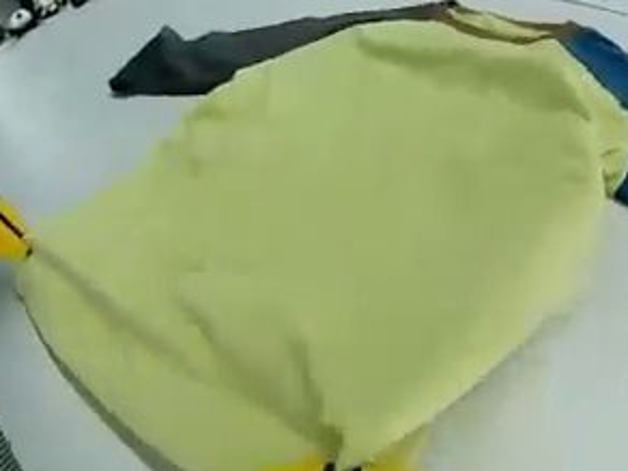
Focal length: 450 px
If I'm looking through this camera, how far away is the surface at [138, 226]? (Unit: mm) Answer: Estimated at 253 millimetres.
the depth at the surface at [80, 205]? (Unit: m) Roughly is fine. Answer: The surface at [80, 205] sits about 0.29 metres away.
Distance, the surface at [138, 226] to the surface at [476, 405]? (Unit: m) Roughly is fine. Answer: Estimated: 0.20 metres.
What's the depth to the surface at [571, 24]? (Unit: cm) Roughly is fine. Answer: 30 centimetres, roughly.
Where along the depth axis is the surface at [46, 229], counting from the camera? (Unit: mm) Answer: About 276 millimetres from the camera.
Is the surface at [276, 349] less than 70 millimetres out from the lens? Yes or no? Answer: no
